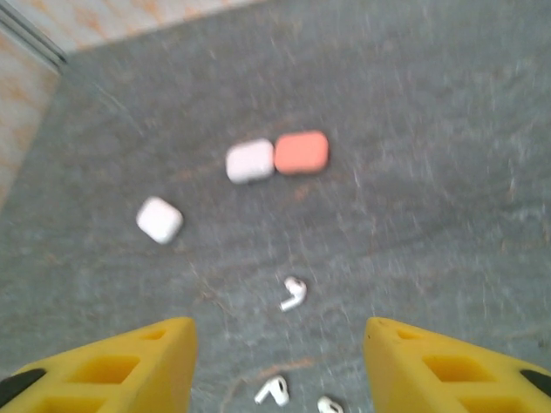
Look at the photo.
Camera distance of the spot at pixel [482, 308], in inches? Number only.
10.6

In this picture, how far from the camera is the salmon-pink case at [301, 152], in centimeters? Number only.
36.7

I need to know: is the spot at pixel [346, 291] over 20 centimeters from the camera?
yep

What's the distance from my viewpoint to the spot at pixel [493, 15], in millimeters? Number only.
364

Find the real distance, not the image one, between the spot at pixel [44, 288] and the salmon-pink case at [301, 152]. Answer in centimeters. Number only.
39.8

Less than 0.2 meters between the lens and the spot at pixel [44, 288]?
nope

